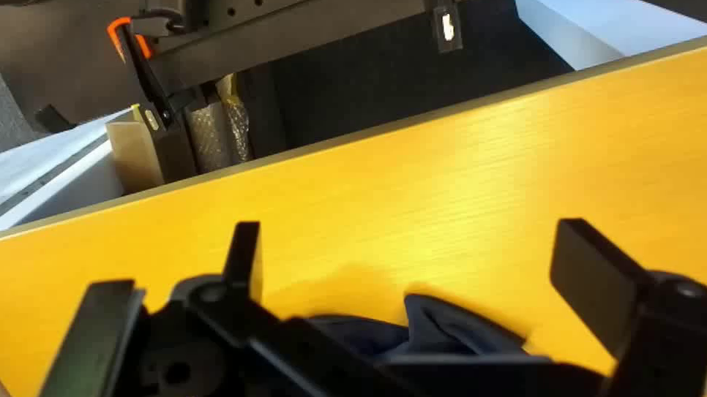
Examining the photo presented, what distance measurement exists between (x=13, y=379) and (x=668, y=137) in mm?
824

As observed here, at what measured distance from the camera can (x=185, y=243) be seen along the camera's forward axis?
571 millimetres

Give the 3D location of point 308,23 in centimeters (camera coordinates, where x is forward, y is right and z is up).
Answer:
(55.3, -4.7, 18.3)

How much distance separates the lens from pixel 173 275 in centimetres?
59.3

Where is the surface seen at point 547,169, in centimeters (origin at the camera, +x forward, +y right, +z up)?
(48.5, 17.0, 2.5)

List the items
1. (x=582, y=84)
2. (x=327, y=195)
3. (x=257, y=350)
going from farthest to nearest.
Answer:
(x=327, y=195)
(x=582, y=84)
(x=257, y=350)

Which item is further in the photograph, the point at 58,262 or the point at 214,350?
the point at 58,262

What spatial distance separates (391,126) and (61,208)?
57.4 centimetres

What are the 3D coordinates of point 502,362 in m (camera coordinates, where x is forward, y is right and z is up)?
(0.102, 0.027, -0.030)

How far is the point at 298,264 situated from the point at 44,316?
35.1 centimetres

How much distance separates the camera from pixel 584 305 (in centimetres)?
15.0

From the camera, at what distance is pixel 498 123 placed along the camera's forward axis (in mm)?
471

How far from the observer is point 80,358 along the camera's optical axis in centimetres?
9.1

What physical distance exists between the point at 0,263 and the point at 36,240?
0.236 feet

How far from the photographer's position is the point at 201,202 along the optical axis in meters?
0.545

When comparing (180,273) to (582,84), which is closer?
(582,84)

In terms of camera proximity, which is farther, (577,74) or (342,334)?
(342,334)

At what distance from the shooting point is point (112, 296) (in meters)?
0.106

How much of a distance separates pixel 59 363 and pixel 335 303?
1.634ft

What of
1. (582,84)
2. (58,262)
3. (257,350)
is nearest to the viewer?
(257,350)

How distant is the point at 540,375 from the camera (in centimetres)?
9.7

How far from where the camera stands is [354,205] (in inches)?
20.61

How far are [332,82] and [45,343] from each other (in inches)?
41.98
